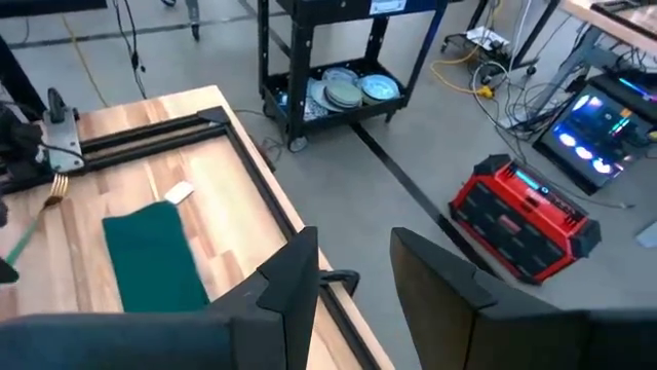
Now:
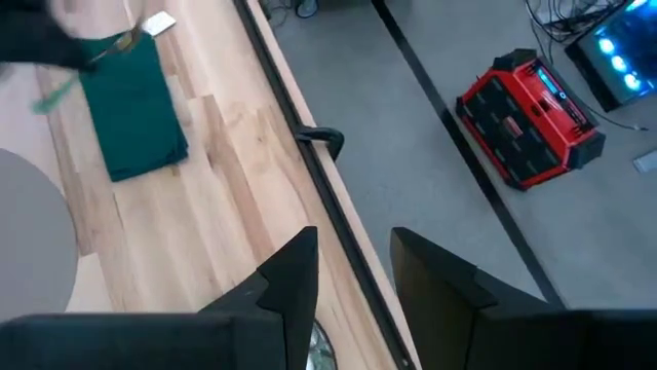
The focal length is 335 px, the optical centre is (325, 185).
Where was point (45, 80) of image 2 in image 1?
[77, 260]
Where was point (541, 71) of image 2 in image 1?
[519, 172]
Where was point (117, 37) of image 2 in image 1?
[143, 211]
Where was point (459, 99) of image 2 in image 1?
[451, 204]
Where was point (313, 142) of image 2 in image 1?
[330, 284]
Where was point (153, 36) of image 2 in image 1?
[175, 204]
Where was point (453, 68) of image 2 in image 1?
[438, 176]
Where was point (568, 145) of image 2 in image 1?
[566, 236]
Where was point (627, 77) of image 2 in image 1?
[596, 163]
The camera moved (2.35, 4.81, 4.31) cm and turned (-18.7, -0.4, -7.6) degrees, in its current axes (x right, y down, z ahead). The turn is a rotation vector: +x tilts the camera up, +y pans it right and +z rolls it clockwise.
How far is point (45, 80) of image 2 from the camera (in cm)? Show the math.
Match in image 1: (77, 260)
Lens distortion: small
Without the rotation = (77, 260) rotated by (18.7, 0.4, 7.6) degrees = (81, 117)
Parallax in y = 117 - 80 = 37 px
Pixels from centre = 117 - 185 = -68 px
Depth = (focal length × move down - pixels from centre × move ahead) / parallax = (335 × 4.81 - (-68) × 4.31) / 37 = (1611.35 - (-293.08)) / 37 = 1904.43 / 37 = 51.5 cm
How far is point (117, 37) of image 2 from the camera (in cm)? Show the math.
Match in image 1: (143, 211)
Lens distortion: small
Without the rotation = (143, 211) rotated by (18.7, 0.4, 7.6) degrees = (144, 75)
Parallax in y = 75 - 37 = 38 px
Pixels from centre = 75 - 185 = -110 px
Depth = (focal length × move down - pixels from centre × move ahead) / parallax = (335 × 4.81 - (-110) × 4.31) / 38 = (1611.35 - (-474.1)) / 38 = 2085.45 / 38 = 54.9 cm
